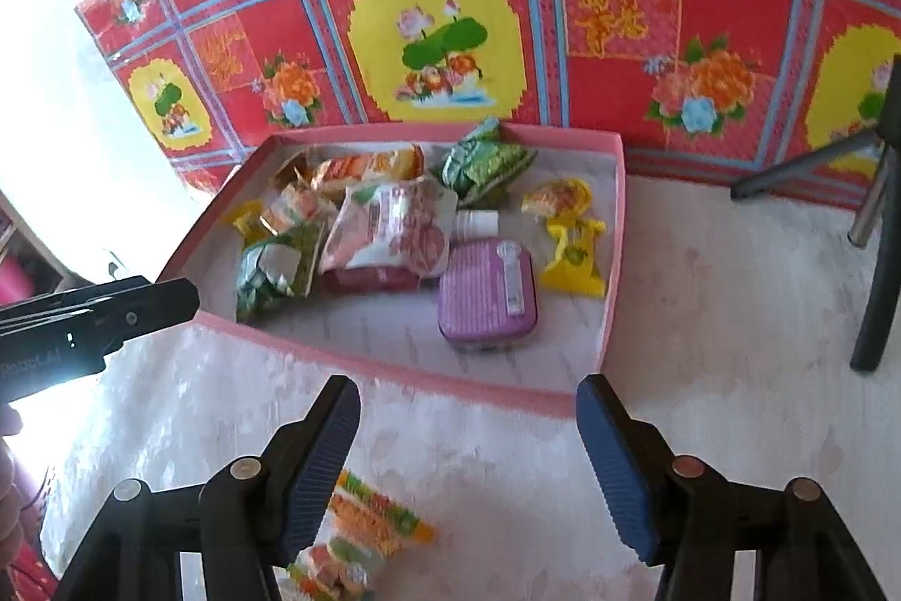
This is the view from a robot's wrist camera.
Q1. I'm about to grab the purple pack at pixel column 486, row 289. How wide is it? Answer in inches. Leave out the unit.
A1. 1.8

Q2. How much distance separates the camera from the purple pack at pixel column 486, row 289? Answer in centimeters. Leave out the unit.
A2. 20.6

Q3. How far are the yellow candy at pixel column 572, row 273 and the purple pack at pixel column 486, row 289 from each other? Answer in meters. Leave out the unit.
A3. 0.043

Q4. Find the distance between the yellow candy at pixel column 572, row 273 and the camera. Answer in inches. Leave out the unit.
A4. 8.2

